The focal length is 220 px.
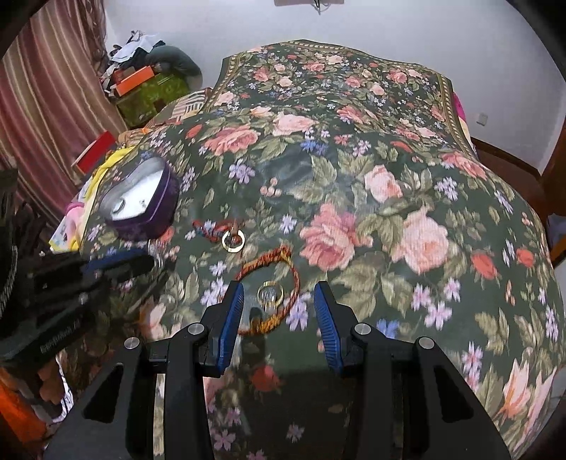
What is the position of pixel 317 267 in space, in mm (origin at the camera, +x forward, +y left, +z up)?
(151, -29, -23)

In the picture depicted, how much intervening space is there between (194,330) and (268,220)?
0.401ft

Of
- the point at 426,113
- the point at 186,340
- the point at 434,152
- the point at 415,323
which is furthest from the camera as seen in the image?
the point at 426,113

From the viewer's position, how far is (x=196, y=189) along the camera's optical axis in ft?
0.706

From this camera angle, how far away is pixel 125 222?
0.172 m

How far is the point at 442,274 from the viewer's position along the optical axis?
9.7 centimetres

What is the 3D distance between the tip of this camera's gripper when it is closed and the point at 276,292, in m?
0.020

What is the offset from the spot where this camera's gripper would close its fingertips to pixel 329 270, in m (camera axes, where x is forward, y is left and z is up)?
(0.015, -0.035, 0.012)

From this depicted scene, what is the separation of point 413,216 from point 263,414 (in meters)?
0.161

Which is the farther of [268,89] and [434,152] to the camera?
[268,89]

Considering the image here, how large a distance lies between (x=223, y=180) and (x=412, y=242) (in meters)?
0.168

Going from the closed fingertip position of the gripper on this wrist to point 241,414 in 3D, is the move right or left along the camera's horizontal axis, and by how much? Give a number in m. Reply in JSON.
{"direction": "left", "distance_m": 0.022}

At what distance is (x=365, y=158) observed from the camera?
17.3 centimetres

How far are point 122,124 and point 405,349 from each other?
1.970m

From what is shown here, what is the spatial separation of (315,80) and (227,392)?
62.3 cm

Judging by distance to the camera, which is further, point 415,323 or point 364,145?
point 364,145

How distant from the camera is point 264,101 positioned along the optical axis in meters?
0.470

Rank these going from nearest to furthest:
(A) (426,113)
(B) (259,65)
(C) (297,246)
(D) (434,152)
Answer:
(C) (297,246)
(D) (434,152)
(A) (426,113)
(B) (259,65)

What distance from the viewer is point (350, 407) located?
75 millimetres

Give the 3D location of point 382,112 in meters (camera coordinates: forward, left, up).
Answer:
(0.408, -0.248, 0.283)

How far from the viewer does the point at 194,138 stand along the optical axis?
24.6 cm

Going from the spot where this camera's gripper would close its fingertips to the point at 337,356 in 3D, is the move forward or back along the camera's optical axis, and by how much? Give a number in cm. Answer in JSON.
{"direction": "back", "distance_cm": 6.2}

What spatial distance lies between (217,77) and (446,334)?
1.815 metres

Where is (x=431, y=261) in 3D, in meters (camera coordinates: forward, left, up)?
(0.107, -0.094, -0.016)

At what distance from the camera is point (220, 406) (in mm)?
103

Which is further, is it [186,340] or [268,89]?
[268,89]

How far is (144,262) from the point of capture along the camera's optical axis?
0.136 meters
